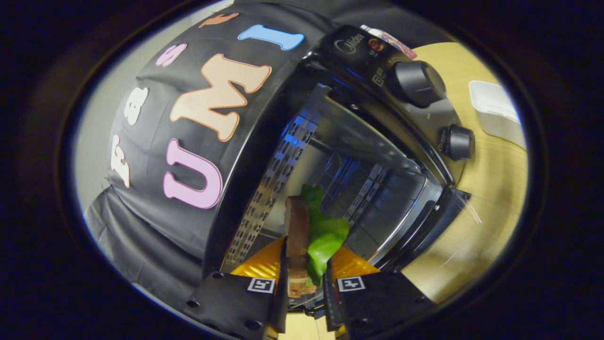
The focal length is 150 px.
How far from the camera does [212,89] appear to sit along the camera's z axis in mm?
383

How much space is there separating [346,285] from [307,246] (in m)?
0.05

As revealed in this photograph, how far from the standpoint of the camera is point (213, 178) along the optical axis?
0.50 meters

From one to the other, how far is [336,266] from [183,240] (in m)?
0.85

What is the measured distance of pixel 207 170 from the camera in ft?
1.58

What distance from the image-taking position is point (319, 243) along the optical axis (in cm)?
10.0

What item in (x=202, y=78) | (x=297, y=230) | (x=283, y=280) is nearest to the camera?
(x=283, y=280)

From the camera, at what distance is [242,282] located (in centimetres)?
5.7

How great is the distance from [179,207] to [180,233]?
18.5 cm

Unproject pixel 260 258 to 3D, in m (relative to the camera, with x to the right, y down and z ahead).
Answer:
(-0.032, 0.068, 0.094)

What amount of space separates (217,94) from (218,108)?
64 mm

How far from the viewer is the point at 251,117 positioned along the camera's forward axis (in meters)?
0.46

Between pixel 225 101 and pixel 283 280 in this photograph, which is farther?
pixel 225 101

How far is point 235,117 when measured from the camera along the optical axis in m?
0.44

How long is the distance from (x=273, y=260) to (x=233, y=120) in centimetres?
49.8

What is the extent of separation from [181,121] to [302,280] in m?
0.63

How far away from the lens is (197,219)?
54.0 cm

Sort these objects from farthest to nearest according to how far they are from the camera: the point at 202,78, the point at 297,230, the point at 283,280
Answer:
1. the point at 202,78
2. the point at 297,230
3. the point at 283,280

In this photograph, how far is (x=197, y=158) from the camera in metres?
0.46

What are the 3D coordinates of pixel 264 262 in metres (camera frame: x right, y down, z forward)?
(-0.028, 0.068, 0.089)

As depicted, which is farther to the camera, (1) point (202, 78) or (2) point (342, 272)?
(1) point (202, 78)

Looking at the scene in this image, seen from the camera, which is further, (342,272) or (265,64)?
(265,64)

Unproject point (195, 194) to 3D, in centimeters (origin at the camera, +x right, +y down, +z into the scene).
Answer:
(-44.1, 8.4, 50.4)
